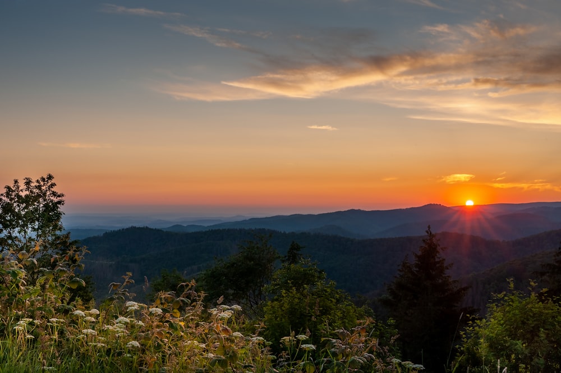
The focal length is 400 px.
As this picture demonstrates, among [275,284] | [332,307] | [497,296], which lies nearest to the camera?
[332,307]

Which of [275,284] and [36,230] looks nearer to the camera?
[275,284]

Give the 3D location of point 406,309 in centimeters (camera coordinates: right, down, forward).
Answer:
(1123, 1095, 3550)

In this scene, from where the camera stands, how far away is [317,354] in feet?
22.0

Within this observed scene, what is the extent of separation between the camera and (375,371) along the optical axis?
5195 mm

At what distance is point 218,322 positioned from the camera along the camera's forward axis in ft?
15.4

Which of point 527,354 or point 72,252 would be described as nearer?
point 72,252

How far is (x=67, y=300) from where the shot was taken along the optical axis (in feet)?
19.6

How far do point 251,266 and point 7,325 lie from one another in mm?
36347

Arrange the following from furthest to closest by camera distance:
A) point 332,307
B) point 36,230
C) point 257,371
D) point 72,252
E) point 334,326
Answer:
1. point 36,230
2. point 332,307
3. point 334,326
4. point 72,252
5. point 257,371

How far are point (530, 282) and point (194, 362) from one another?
46.5 ft

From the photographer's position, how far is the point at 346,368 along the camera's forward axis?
357 cm

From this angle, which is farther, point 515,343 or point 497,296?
point 497,296

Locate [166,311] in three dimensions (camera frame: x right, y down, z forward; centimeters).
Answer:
(-145, 159, 507)

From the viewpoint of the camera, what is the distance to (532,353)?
1098 cm

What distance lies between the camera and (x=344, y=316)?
11.9m

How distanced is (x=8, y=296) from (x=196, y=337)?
105 inches

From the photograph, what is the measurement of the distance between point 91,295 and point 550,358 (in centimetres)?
3549

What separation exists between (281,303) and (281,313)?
3.33 ft

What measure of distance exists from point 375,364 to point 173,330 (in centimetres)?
246

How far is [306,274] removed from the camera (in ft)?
78.2

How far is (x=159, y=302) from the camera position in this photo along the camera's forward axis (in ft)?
16.7

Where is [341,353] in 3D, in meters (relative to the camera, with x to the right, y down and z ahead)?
(0.56, 1.52, 3.61)
